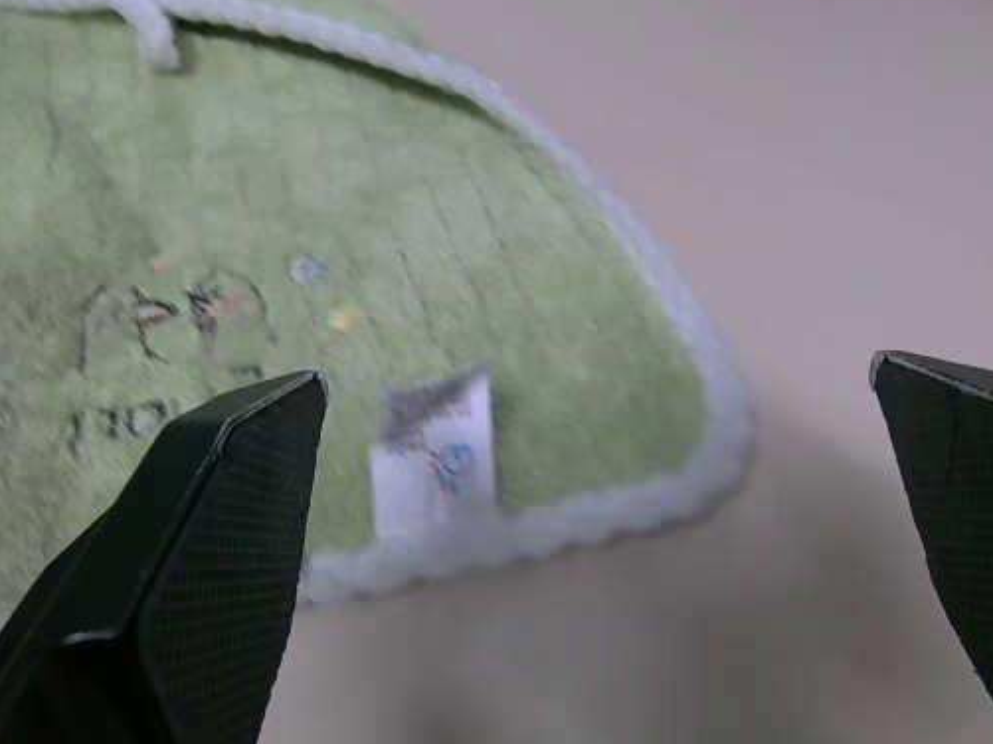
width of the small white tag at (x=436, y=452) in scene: 0.9 inches
